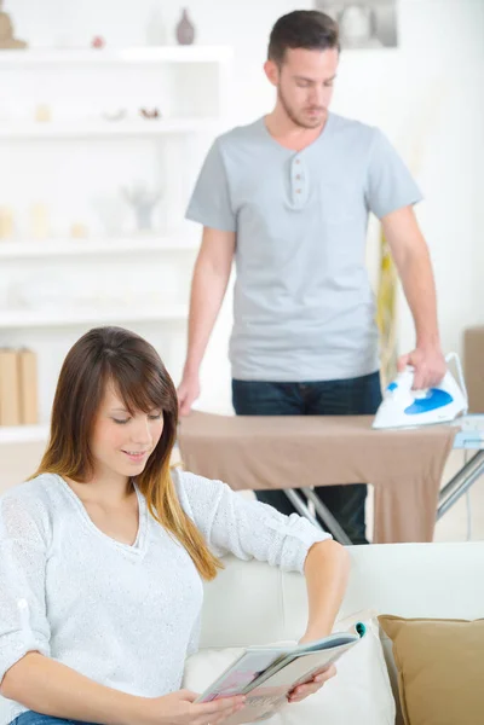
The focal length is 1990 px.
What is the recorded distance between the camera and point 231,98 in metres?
8.94

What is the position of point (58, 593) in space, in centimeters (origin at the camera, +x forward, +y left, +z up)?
(259, 24, -30)

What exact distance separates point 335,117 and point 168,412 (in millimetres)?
1741

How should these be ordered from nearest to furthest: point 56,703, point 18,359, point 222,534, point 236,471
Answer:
point 56,703, point 222,534, point 236,471, point 18,359

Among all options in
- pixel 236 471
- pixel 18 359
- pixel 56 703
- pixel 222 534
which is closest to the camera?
pixel 56 703

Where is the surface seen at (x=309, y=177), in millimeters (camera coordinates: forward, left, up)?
(4297, -145, 400)

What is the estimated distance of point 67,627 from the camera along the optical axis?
2.60 meters

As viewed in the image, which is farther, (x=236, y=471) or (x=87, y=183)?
(x=87, y=183)

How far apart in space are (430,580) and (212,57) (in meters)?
5.47

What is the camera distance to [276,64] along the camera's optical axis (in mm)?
4329

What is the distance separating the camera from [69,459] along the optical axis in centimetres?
276

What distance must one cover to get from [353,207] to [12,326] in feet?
14.9

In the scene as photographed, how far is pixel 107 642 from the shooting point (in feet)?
8.59

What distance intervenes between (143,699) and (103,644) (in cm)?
22

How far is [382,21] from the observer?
901 cm

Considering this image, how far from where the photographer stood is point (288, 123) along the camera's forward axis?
4.33 metres

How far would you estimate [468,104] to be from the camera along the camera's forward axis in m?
9.22

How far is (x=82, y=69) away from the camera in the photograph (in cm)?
861

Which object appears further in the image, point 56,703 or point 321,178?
point 321,178

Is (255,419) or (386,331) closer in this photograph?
(255,419)

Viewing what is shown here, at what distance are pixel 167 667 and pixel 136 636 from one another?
0.09m

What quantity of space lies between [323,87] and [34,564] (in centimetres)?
192

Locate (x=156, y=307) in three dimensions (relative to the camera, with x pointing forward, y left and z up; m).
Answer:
(8.48, 0.36, 0.23)
